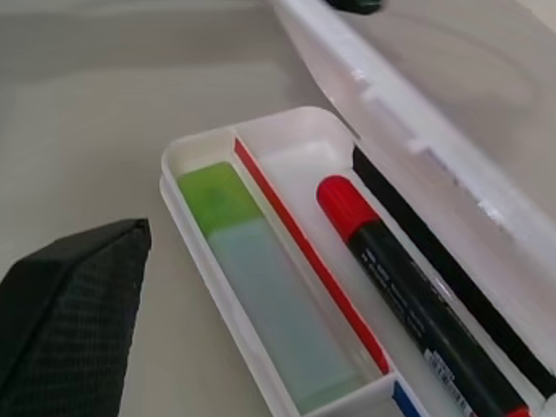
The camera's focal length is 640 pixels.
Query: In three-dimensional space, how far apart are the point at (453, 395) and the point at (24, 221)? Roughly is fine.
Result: Just about 18 centimetres.
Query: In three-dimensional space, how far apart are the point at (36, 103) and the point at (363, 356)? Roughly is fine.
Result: Just about 20 centimetres.
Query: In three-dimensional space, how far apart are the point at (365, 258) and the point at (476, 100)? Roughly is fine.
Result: Just about 15 centimetres.
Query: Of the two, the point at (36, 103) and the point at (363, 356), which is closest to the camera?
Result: It looks like the point at (363, 356) is nearer.
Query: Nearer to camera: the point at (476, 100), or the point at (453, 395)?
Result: The point at (453, 395).
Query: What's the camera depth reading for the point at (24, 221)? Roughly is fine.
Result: That's 26 centimetres.
